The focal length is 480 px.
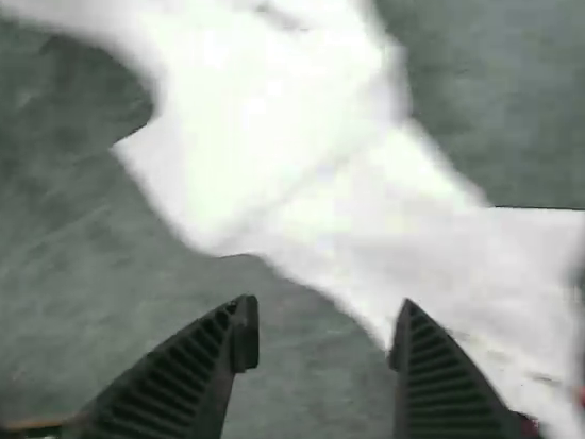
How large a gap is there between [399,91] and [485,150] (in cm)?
5.0

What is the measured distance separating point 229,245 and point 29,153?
9.8 cm

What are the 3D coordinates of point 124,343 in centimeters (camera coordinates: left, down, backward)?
(8.7, 6.5, -24.9)

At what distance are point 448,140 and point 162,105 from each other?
0.132m

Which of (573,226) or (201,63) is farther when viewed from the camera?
(573,226)

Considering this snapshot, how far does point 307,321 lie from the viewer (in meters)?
0.249

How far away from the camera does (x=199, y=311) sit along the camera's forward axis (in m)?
0.245

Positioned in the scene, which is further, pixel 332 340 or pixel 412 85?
pixel 332 340

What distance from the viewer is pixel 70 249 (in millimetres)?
231

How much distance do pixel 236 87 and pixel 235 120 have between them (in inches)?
0.56

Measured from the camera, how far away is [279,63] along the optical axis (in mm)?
213

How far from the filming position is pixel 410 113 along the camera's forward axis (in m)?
0.222

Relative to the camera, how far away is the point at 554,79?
222 mm

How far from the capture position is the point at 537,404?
257 millimetres

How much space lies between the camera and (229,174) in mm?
225

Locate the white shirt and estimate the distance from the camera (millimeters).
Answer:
(305, 158), 225 millimeters

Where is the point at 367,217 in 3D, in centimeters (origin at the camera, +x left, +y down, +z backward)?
(-3.7, -0.1, -23.5)

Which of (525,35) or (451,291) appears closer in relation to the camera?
(525,35)
